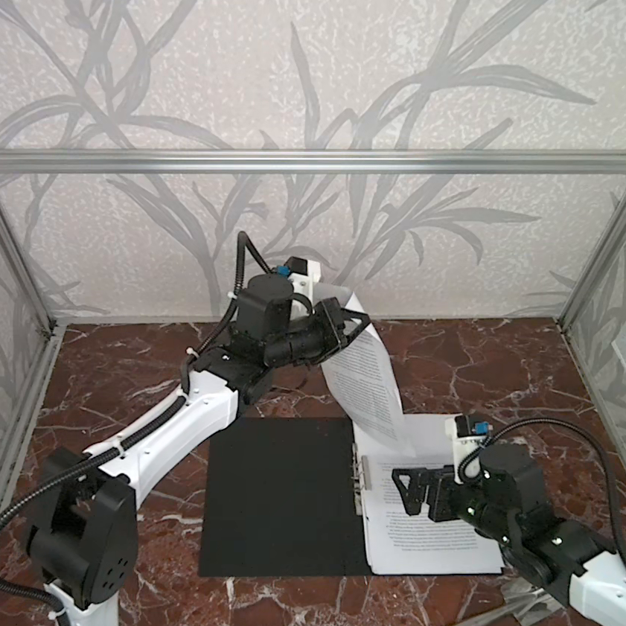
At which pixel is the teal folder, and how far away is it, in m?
(312, 524), 0.930 m
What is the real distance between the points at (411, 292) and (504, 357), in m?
0.244
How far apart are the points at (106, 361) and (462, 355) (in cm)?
76.5
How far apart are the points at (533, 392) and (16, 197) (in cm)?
108.4
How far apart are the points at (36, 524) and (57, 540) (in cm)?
2.6
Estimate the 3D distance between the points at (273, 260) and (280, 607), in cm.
67.4
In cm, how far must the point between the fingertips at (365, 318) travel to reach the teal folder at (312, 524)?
36.7
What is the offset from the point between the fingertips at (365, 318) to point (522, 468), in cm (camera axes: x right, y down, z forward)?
14.7, 18.7, -19.4
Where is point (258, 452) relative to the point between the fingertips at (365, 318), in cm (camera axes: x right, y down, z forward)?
-16.6, 23.1, 20.7
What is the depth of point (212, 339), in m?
0.688
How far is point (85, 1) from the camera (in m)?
0.792
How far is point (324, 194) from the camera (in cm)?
104.6
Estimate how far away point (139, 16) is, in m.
0.807
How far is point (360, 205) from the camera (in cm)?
106.2
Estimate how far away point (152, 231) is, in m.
1.098
